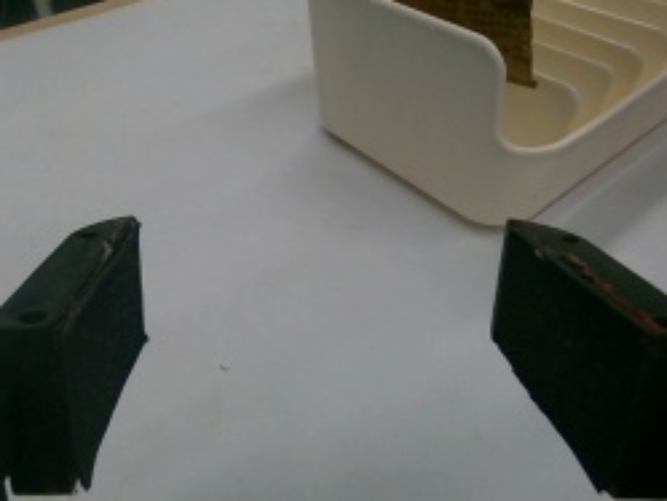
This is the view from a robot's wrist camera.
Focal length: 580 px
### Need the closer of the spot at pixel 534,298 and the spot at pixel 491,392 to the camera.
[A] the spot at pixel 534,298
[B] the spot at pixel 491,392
A

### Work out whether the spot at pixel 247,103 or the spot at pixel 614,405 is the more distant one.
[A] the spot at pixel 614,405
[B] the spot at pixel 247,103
B

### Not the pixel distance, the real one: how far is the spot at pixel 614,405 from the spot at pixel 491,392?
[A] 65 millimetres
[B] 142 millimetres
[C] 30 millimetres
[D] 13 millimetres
B

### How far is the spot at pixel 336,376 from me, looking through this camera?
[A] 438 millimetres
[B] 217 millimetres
B

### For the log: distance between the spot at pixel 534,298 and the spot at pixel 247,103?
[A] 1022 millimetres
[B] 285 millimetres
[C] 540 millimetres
B

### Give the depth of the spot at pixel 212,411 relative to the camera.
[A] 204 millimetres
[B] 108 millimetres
A

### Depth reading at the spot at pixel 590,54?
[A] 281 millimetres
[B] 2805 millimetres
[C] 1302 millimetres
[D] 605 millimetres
A

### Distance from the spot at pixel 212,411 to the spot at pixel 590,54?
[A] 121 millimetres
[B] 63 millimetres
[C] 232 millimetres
C

